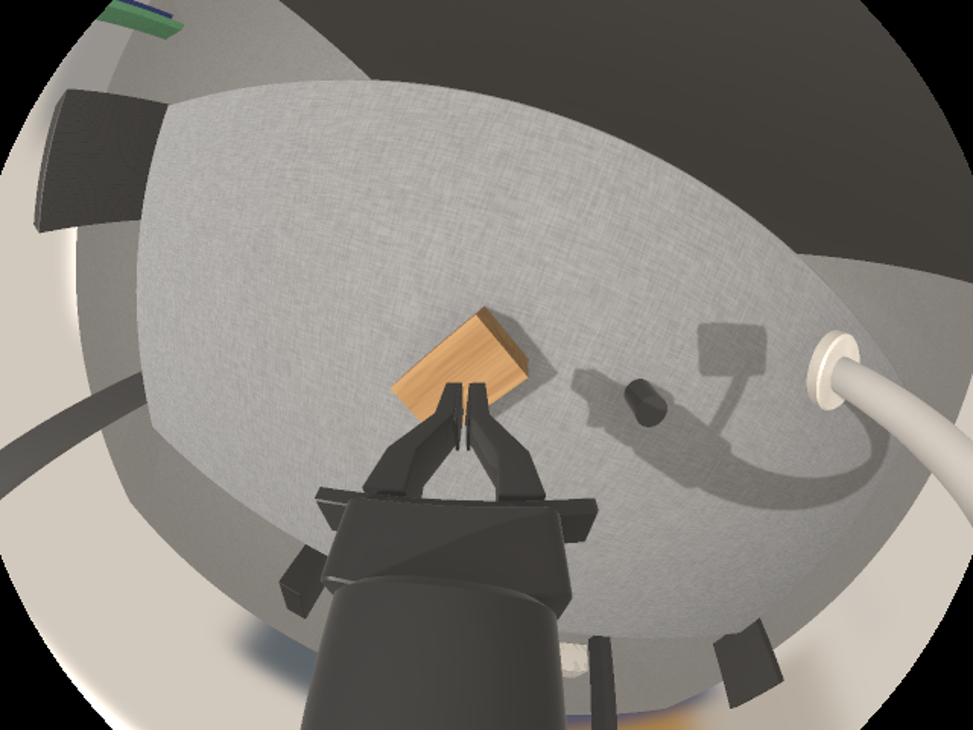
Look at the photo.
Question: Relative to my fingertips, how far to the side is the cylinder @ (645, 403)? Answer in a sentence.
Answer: Measured left/right from the fingertips, the cylinder @ (645, 403) sits 13.1 cm to the right.

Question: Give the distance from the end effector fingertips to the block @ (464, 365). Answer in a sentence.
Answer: Right now, the block @ (464, 365) is 8.2 cm from the gripper tips.

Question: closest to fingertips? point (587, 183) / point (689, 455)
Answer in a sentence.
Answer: Of the two candidates, point (587, 183) and point (689, 455), the one nearest the TCP is point (587, 183).

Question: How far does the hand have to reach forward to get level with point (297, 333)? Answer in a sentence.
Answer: In the pointing direction, the distance still to close between the jaws and point (297, 333) is 14.3 cm.

